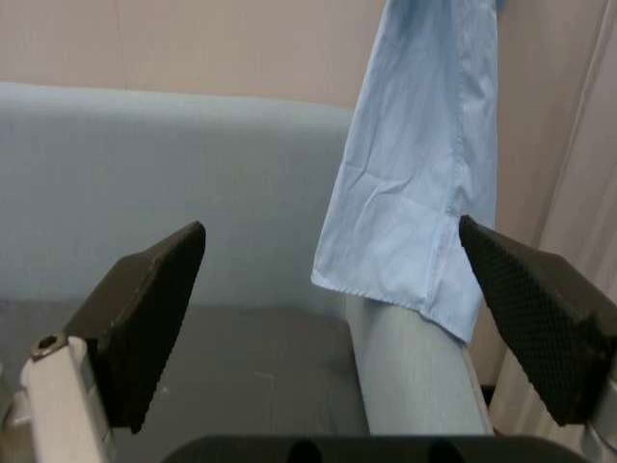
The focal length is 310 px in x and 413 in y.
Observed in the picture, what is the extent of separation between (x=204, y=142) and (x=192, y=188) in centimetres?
9.0

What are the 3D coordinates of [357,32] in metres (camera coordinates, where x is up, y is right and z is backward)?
(0.349, 0.121, -0.722)

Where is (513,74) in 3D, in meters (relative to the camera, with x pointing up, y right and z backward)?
(0.296, 0.518, -0.768)

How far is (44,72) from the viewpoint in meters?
0.749

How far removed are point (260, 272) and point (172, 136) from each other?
315 mm

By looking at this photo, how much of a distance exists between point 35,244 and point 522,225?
125.7 centimetres

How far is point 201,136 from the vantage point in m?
0.713

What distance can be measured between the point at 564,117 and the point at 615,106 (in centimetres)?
9.4

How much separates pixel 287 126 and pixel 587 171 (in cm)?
76.6

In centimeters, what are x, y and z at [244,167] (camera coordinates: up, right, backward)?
(11.5, -14.1, -72.6)

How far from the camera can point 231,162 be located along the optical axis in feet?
2.379

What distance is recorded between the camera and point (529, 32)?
747 millimetres

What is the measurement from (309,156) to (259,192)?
0.437 ft

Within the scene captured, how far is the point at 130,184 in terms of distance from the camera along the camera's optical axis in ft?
2.415

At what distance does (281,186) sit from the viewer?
731 mm

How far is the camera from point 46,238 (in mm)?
740

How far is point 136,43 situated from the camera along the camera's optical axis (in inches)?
28.75

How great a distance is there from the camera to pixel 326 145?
2.332 feet
